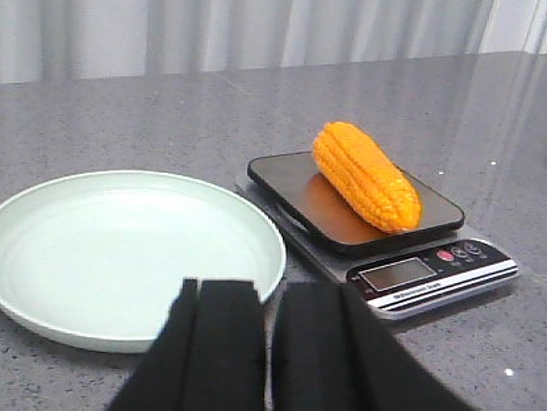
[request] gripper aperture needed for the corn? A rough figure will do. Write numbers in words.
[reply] Five centimetres
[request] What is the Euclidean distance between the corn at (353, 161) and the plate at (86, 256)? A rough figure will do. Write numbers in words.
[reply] Twenty-one centimetres
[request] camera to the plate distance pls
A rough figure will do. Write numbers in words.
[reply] Forty-four centimetres
